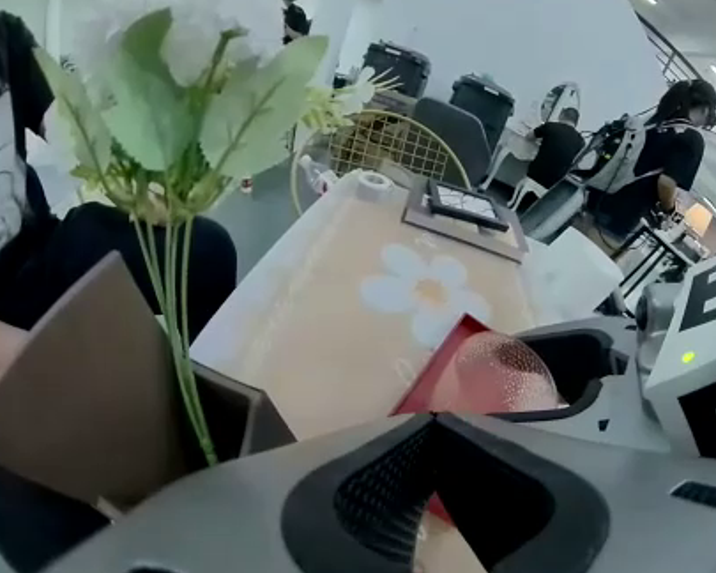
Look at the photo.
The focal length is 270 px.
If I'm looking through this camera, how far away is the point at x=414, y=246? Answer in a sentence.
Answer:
Looking through the camera, the point at x=414, y=246 is about 0.401 m away.
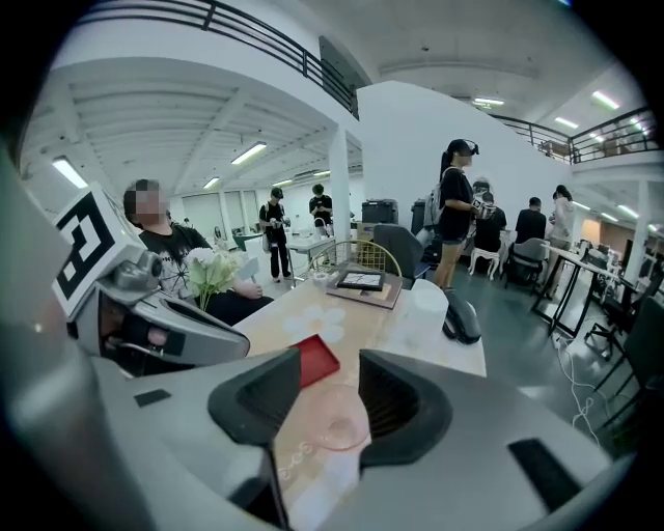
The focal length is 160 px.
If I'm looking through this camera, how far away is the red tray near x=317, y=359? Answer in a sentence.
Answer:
Looking through the camera, the red tray near x=317, y=359 is about 0.304 m away.
